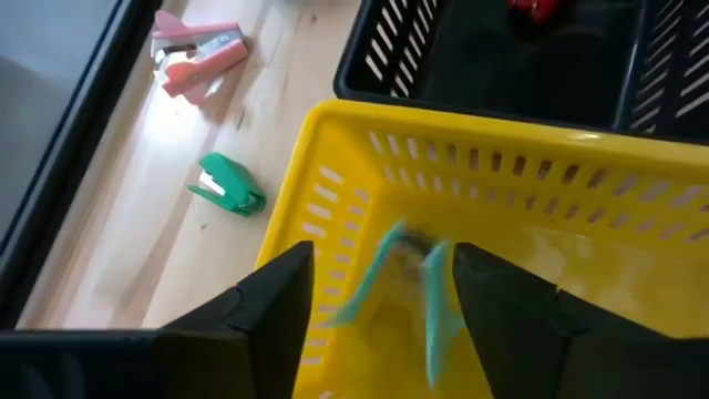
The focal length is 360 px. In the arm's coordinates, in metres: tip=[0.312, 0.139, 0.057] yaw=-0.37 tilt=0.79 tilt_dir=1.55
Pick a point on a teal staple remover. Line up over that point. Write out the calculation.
Teal staple remover: pixel (435, 304)
Where the gripper would land: (419, 288)
Gap right in the picture ≈ 0.007 m
Gap up in the picture ≈ -0.007 m
Picture right, in the arm's axes = (cos(yaw), sin(yaw)) = (cos(-0.37), sin(-0.37)) = (0.932, -0.362)
Picture up, in the arm's axes = (-sin(yaw), cos(yaw)) = (0.362, 0.932)
Move = gap right × picture right + gap up × picture up = 0.007 × (0.932, -0.362) + (-0.007) × (0.362, 0.932) = (0.004, -0.009) m
New position = tip + move = (0.312, 0.139) + (0.004, -0.009) = (0.316, 0.130) m
Length of the move = √(0.004² + (-0.009)²) = 0.010 m
Lined up already (within 0.02 m)? 0.010 < 0.02, so yes
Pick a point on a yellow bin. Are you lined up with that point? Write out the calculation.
Yellow bin: pixel (576, 211)
Where the gripper would land: (419, 288)
Gap right in the picture ≈ 0.059 m
Gap up in the picture ≈ 0.021 m
Picture right, in the arm's axes = (cos(yaw), sin(yaw)) = (cos(-0.37), sin(-0.37)) = (0.932, -0.362)
Picture up, in the arm's axes = (-sin(yaw), cos(yaw)) = (0.362, 0.932)
Move = gap right × picture right + gap up × picture up = 0.059 × (0.932, -0.362) + 0.021 × (0.362, 0.932) = (0.063, -0.002) m
New position = tip + move = (0.312, 0.139) + (0.063, -0.002) = (0.375, 0.137) m
Length of the move = √(0.063² + (-0.002)²) = 0.063 m
Lined up (within 0.02 m)? 0.063 ≥ 0.02, so no
